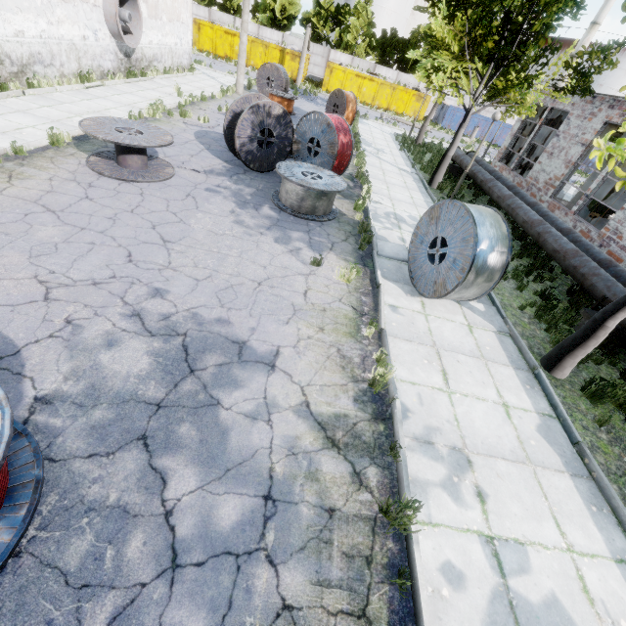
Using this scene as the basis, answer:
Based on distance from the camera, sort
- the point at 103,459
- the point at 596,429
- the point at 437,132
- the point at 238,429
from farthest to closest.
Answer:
the point at 437,132 > the point at 596,429 > the point at 238,429 > the point at 103,459

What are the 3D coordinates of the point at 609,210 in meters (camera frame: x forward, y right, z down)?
(12.74, 12.09, -4.16)

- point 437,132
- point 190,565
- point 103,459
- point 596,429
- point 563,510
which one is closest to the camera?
point 190,565

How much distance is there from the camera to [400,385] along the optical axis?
496cm

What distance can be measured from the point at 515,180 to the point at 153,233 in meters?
18.6

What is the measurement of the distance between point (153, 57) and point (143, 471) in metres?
23.2

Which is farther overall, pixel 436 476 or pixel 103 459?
pixel 436 476

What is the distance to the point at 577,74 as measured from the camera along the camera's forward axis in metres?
11.1

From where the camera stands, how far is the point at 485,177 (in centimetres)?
1376

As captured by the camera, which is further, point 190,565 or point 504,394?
point 504,394

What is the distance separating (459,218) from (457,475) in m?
4.56

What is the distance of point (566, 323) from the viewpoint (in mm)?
7145

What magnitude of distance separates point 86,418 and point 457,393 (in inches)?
203

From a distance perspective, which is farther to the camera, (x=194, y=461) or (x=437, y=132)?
(x=437, y=132)

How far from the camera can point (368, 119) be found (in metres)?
26.6

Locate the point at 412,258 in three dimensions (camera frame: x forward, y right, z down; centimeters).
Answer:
(754, 239, -131)

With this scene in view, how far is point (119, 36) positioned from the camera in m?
14.4

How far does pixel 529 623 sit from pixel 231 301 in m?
5.34

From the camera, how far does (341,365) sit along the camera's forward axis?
4.97 meters

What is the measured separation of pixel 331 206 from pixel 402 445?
7.05 meters

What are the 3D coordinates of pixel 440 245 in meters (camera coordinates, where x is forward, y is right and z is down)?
(6.65, 2.71, -1.44)

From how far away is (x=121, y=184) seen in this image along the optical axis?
24.9 ft

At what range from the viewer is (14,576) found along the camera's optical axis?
2.45 meters
